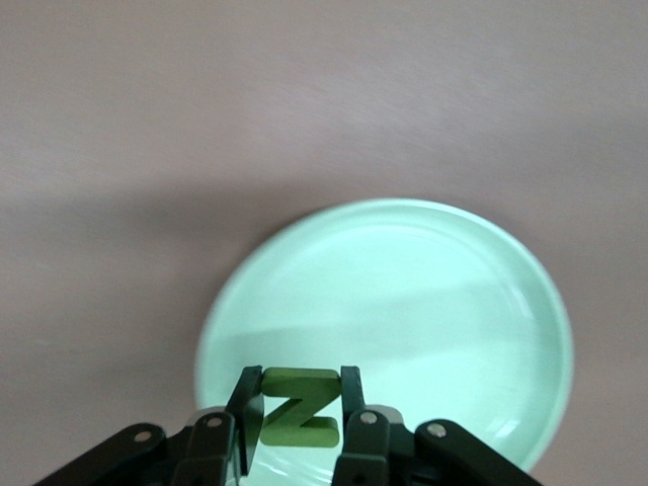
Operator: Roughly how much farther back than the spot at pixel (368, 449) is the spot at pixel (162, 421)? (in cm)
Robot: About 13.1 cm.
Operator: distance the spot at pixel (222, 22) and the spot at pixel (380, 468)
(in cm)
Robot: About 20.0 cm.
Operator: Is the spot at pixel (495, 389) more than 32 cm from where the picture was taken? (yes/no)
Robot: No.
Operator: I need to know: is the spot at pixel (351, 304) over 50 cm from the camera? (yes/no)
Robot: No.
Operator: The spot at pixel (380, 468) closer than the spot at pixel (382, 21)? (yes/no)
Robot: Yes.
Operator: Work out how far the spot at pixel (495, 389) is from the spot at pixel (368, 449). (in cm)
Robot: About 16.2 cm.
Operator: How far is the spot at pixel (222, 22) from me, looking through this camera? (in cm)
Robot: About 19.1 cm.
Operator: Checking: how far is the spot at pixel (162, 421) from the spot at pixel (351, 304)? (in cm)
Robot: About 13.4 cm.
